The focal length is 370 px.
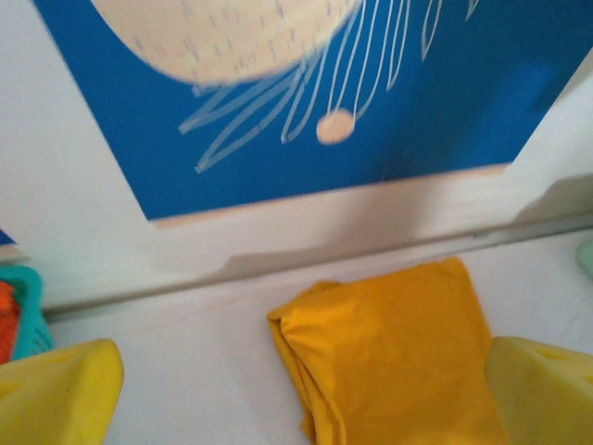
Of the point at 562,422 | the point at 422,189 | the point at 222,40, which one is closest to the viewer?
the point at 562,422

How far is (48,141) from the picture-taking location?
0.884 ft

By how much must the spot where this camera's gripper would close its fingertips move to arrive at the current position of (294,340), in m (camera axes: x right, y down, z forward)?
(-0.005, 0.093, 0.299)

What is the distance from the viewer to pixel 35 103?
0.805 ft

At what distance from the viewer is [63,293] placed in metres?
0.426

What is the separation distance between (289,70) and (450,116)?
0.548 ft

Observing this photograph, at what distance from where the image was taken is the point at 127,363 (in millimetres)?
408

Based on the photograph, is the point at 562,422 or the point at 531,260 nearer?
the point at 562,422

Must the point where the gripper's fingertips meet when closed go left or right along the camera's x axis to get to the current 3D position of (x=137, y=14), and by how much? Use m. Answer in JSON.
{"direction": "left", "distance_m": 0.097}

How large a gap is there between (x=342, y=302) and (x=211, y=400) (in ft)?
0.581

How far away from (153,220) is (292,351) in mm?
201

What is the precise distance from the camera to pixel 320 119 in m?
0.312

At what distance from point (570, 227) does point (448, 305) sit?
270mm

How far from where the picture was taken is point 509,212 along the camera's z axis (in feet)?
1.698

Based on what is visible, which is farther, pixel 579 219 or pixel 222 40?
pixel 579 219

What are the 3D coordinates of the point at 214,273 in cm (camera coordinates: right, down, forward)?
(-10.5, 6.5, 46.5)

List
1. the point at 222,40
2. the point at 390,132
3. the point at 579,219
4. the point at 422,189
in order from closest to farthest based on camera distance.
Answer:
the point at 222,40
the point at 390,132
the point at 422,189
the point at 579,219

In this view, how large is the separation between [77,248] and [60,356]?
13.30 inches

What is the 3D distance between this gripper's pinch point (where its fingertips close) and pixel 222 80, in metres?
0.225

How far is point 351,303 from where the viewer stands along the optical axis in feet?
1.400

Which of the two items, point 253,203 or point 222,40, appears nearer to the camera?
point 222,40

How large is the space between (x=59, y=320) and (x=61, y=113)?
0.963 ft

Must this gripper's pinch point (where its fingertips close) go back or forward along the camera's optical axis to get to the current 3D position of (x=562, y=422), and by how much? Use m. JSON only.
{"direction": "back", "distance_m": 0.025}

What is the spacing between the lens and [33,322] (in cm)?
33.0

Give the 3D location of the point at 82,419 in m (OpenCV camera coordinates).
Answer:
(-0.047, 0.044, 0.079)

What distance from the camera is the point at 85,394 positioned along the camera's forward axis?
0.264ft

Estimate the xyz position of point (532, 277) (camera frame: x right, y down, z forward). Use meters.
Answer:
(0.313, 0.074, 0.481)
